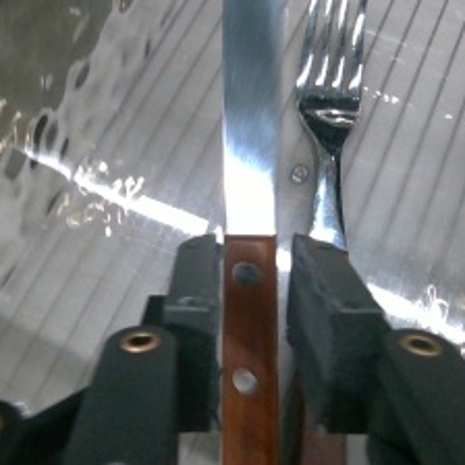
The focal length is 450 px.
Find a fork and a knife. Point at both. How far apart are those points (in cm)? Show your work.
Fork: pixel (331, 65), depth ≈ 17.8 cm
Knife: pixel (256, 19), depth ≈ 10.5 cm
Gap across the image ≈ 4.1 cm
Depth gap = 17.8 − 10.5 = 7.3 cm
Straight-line distance = √(gap across the image² + depth gap²) = √(4.1² + 7.3²) = 8.4 cm
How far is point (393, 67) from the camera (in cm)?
17.8
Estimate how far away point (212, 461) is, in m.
0.12
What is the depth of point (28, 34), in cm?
11.4
